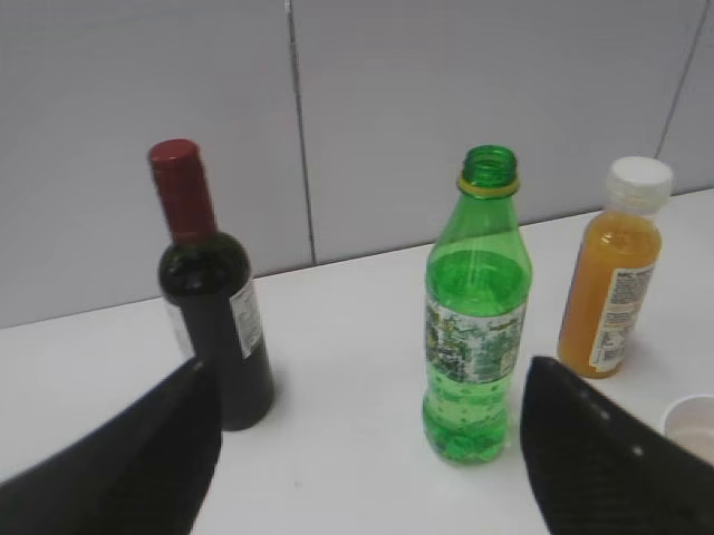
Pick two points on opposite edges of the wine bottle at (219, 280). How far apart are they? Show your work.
Physical size ≈ 5.3 cm
Opposite edges: (164, 296), (251, 271)
Size in pixels = √((251 - 164)² + (296 - 271)²) = 91 px
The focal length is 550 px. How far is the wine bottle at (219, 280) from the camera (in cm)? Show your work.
Depth = focal length × physical size / size in pixels = 550 × 5.3 / 91 = 32.0 cm
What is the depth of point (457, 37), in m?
0.469
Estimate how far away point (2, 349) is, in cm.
46.2
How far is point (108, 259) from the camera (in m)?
0.501
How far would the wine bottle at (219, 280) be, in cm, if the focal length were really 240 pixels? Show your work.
Depth = focal length × physical size / size in pixels = 240 × 5.3 / 91 = 14.0 cm
